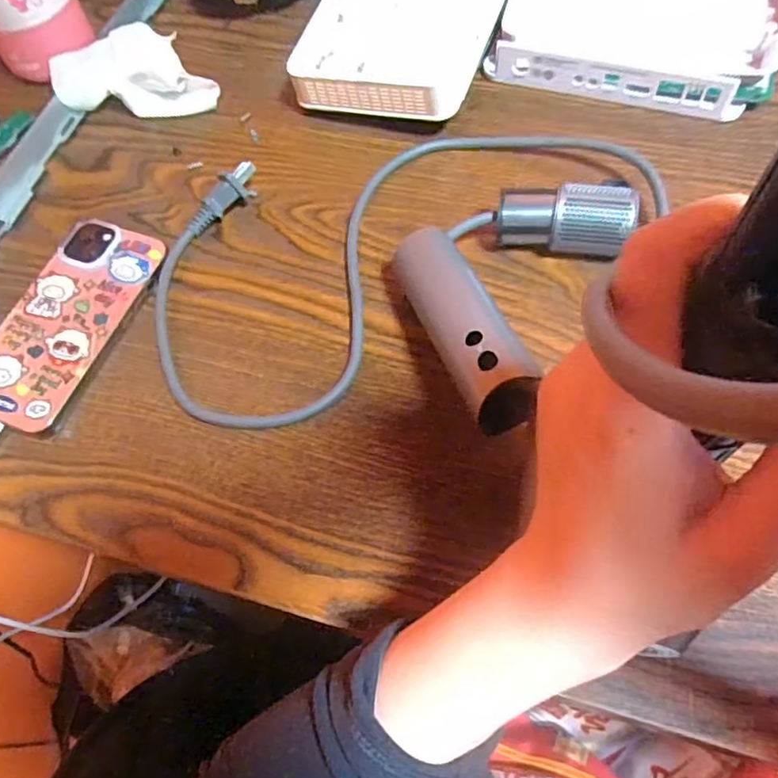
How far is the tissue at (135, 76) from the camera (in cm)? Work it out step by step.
Edge pixels: (52, 87), (220, 88)
Physical size ≈ 12.1 cm
Apparent size = √((220 − 52)² + (88 − 87)²) = 168 px
Focal length ≈ 610 px
Depth = focal length × physical size / apparent size = 610 × 12.1 / 168 = 43.9 cm
